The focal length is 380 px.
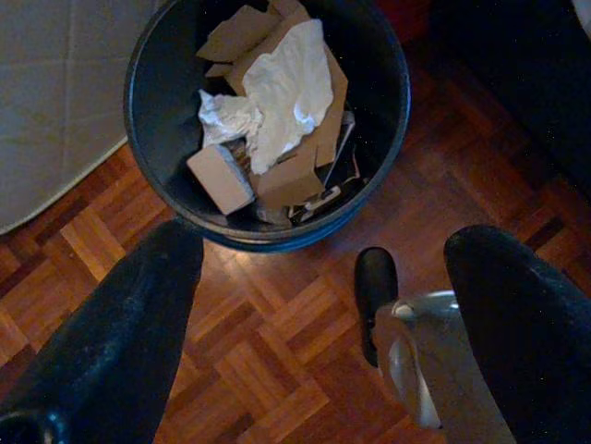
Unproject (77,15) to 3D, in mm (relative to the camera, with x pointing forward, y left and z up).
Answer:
(342, 207, 190)

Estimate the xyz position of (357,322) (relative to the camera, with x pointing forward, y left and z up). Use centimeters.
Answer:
(59.4, -9.0, -16.0)

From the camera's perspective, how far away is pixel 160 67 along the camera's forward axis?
1.165ft

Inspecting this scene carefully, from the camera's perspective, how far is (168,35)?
13.57 inches

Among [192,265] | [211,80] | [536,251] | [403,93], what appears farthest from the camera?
[536,251]

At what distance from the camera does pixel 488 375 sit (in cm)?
8.6

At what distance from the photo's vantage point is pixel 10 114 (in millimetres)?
383

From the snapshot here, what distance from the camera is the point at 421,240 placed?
1.948 feet

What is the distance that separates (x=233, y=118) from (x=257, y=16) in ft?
0.424

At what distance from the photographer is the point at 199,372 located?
613mm

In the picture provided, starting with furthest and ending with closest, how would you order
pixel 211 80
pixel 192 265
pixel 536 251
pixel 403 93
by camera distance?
pixel 536 251 > pixel 211 80 > pixel 403 93 > pixel 192 265

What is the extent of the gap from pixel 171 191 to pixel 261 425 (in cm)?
44.5

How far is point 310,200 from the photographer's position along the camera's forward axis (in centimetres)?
39.4

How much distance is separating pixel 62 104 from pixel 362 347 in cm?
52.2

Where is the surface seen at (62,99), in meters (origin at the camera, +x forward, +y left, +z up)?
(0.415, 0.267, 0.136)

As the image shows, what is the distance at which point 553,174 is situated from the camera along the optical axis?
583 millimetres

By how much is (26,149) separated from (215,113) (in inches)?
9.06

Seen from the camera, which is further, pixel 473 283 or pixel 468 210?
pixel 468 210

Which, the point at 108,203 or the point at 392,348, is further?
the point at 108,203

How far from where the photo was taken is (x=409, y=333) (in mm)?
288

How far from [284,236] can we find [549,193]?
487mm

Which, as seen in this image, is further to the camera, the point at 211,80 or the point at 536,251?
the point at 536,251

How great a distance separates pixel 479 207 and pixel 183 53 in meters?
0.479
